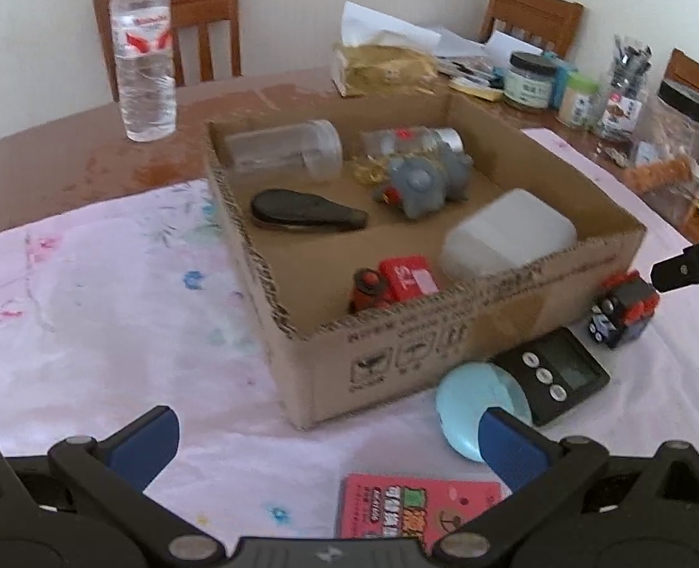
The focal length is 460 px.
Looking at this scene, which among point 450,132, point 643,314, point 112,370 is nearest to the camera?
point 112,370

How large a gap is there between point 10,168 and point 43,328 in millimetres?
315

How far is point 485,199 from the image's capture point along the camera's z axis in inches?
15.08

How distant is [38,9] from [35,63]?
151mm

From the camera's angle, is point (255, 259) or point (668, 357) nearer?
point (255, 259)

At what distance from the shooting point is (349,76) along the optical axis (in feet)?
1.824

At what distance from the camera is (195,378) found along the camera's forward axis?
0.815 ft

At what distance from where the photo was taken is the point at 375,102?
0.398m

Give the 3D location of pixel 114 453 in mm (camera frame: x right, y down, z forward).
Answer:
(-54, 39, 92)

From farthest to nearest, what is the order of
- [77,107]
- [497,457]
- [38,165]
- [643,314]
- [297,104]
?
[77,107]
[297,104]
[38,165]
[643,314]
[497,457]

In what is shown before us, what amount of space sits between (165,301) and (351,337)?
159 mm

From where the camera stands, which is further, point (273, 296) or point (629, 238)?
point (629, 238)

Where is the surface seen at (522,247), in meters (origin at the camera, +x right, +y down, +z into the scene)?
(0.106, -0.023, 0.270)

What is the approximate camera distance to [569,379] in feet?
0.840

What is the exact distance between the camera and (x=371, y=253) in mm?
315

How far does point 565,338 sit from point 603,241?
73 millimetres

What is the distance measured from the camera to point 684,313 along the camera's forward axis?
318 mm

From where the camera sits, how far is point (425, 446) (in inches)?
8.99

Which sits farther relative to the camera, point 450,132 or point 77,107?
point 77,107

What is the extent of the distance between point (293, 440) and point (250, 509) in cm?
4.3

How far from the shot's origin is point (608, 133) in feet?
1.840

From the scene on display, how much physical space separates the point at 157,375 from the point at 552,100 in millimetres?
655

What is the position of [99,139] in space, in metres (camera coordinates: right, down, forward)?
(-0.296, -0.176, 0.477)
